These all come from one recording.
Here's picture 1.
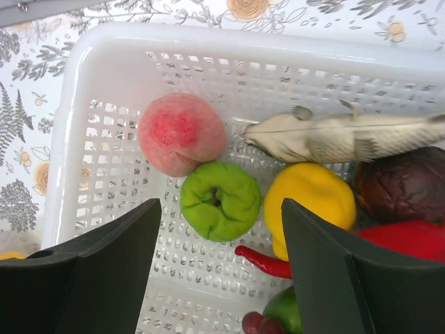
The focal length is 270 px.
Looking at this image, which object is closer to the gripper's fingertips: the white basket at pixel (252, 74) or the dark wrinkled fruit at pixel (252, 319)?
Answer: The white basket
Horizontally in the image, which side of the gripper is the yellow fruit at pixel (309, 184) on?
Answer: Right
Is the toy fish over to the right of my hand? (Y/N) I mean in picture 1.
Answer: Y
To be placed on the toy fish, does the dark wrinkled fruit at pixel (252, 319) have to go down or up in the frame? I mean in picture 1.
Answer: Up
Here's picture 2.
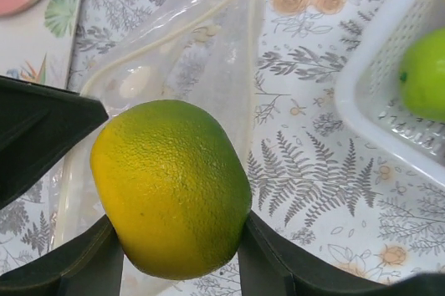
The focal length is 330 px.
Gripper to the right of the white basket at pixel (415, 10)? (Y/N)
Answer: N
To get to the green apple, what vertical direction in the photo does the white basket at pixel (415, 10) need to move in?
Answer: Down
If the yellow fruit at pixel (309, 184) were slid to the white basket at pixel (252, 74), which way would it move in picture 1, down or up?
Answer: Up
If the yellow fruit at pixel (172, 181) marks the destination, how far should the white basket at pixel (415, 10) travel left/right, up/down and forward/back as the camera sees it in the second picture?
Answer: 18.3 cm left, then 12.9 cm down, then 14.4 cm back
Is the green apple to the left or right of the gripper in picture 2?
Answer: Right
